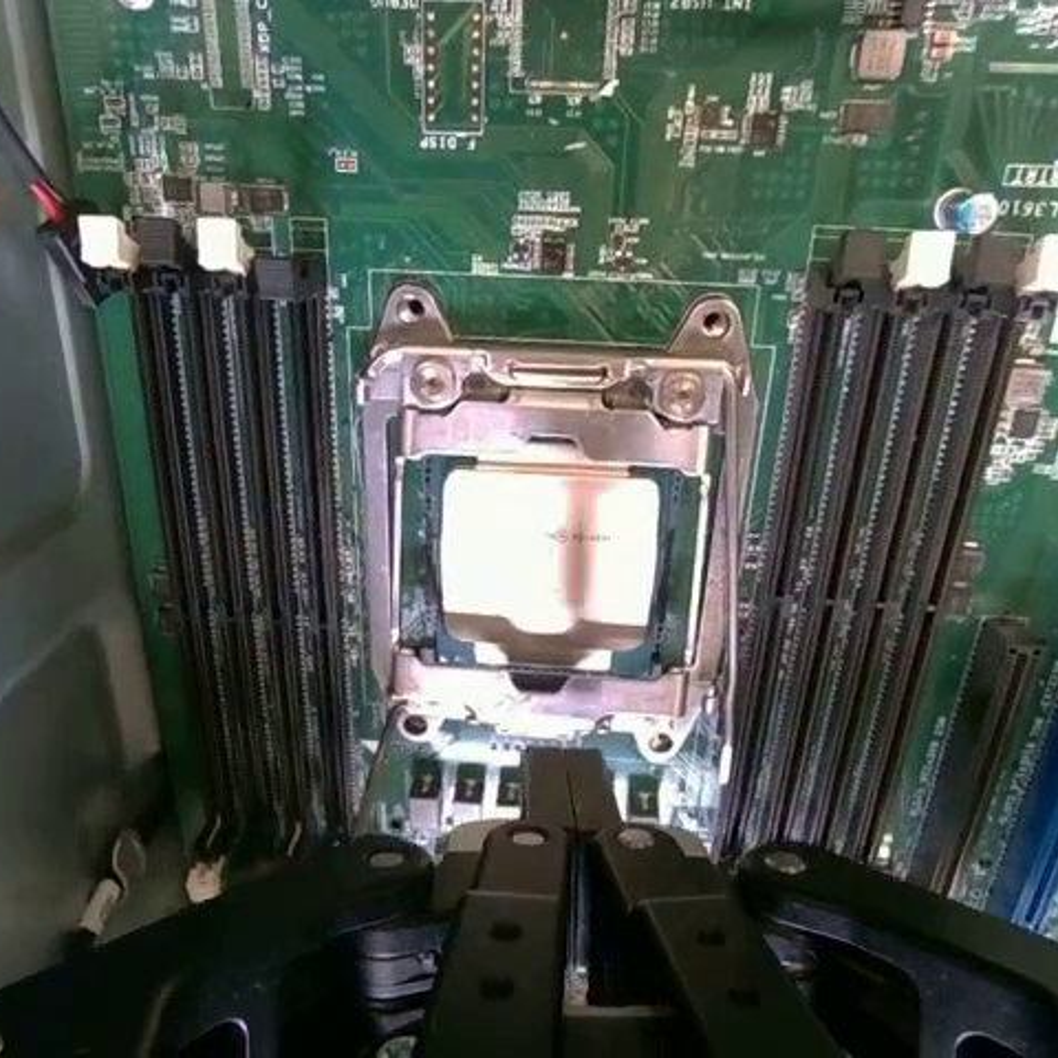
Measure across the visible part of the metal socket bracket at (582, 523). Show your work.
True span ≈ 7.6 cm
Edge pixels: (367, 516), (739, 529)
Span in pixels = √((739 - 367)² + (529 - 516)²) = 372 px
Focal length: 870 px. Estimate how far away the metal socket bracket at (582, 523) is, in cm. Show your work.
Depth = focal length × true span / span in pixels = 870 × 7.6 / 372 = 17.8 cm
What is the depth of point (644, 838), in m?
0.113
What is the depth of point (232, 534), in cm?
18.4
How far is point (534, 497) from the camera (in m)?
0.170
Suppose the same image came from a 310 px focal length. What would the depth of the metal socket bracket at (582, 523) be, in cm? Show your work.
Depth = focal length × true span / span in pixels = 310 × 7.6 / 372 = 6.3 cm
